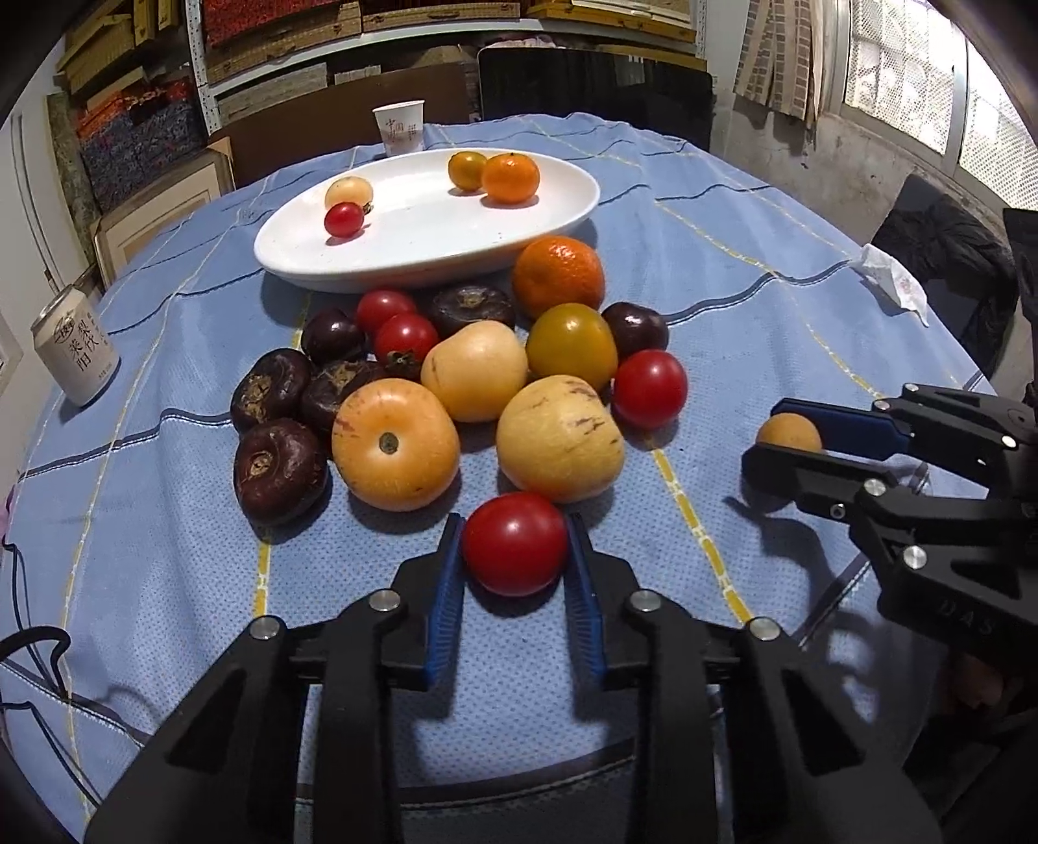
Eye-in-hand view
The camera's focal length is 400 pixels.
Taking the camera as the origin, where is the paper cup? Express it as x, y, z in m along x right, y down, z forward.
[-0.153, -0.404, 0.412]
